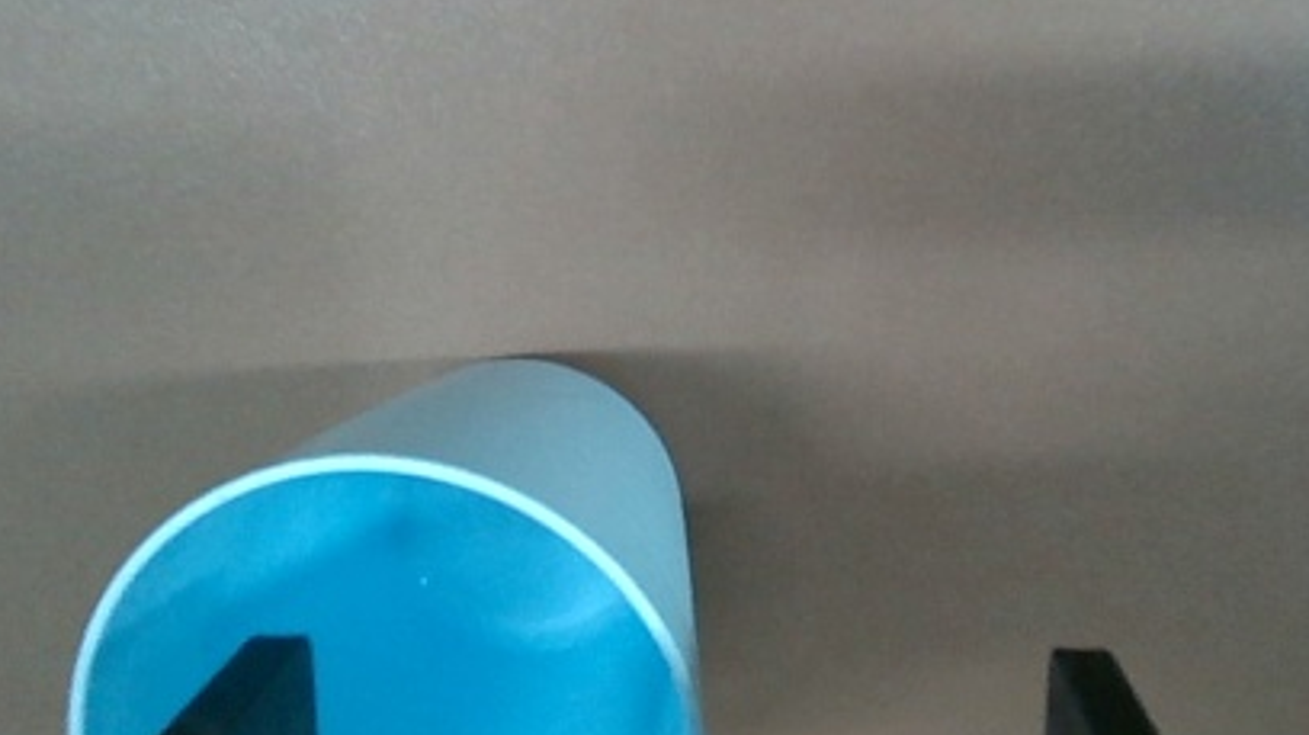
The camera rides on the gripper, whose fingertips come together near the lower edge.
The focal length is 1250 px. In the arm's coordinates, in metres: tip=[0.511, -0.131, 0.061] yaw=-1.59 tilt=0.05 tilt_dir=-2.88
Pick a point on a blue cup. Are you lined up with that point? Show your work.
Blue cup: pixel (476, 544)
Going straight down, the gripper lands at: (682, 715)
Offset right in the image ≈ -0.041 m
Offset up in the image ≈ -0.001 m
Image right, in the arm's axes = (cos(yaw), sin(yaw)) = (cos(-1.59), sin(-1.59)) = (-0.019, -1.000)
Image up, in the arm's axes = (-sin(yaw), cos(yaw)) = (1.000, -0.019)
Move = offset right * image right + offset up * image up = -0.041 * (-0.019, -1.000) + (-0.001) * (1.000, -0.019) = (0.000, 0.041) m
New position = tip + move = (0.511, -0.131) + (0.000, 0.041) = (0.511, -0.090) m
Distance to move = sqrt(0.000^2 + 0.041^2) = 0.041 m
Lined up (within 0.02 m)? 0.041 >= 0.02, so no
